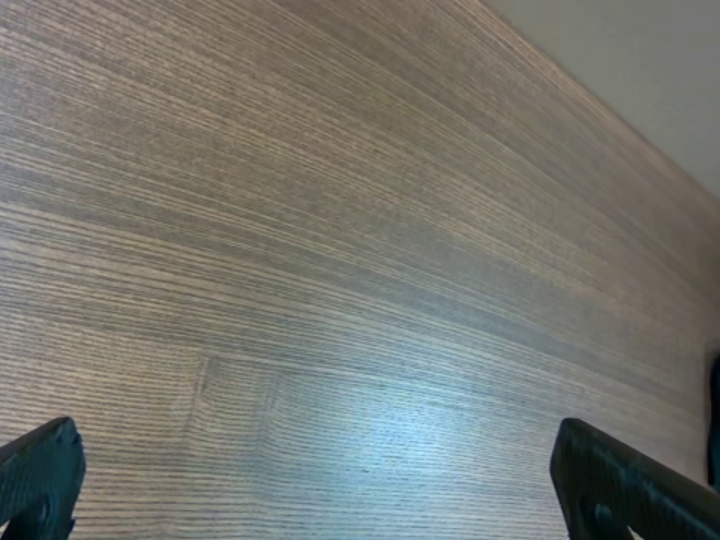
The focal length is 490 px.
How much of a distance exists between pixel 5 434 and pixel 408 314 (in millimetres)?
202

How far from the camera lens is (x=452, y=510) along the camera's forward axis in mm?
296

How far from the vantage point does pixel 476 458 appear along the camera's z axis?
0.311 metres

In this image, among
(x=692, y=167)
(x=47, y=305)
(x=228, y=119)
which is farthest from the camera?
(x=692, y=167)

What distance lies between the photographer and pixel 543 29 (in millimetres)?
376

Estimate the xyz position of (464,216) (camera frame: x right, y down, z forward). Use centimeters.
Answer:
(6.7, -3.5, 32.3)

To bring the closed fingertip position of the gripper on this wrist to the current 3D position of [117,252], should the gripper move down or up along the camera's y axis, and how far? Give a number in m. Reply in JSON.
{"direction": "up", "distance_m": 0.041}

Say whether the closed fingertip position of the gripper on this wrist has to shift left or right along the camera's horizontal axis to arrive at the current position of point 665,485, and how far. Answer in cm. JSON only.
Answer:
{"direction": "right", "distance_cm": 5.1}

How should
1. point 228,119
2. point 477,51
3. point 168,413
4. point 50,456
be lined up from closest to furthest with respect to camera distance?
point 50,456 < point 168,413 < point 228,119 < point 477,51

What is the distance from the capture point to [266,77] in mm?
246

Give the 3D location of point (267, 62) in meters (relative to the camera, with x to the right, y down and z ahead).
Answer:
(-0.048, -0.107, 0.248)

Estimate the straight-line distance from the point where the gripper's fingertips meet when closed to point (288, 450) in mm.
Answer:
153

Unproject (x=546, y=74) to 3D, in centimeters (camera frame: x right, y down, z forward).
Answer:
(14.6, -15.4, 39.4)

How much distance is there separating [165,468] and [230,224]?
0.112 meters

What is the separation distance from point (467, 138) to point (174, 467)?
263mm

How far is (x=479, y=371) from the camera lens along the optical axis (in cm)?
32.0

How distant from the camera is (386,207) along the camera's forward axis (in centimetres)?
28.5

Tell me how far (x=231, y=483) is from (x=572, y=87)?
0.393 m

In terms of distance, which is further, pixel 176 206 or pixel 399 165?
pixel 399 165

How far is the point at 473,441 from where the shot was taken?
1.021 feet

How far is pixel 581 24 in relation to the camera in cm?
36.7

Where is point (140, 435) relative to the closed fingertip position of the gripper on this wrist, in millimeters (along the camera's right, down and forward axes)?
(-83, 35, 101)

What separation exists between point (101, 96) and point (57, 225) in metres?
0.059

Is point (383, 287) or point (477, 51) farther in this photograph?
point (477, 51)

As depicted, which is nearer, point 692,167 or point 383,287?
point 383,287

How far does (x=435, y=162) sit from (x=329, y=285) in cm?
11.3

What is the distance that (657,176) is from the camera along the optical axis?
0.489 metres
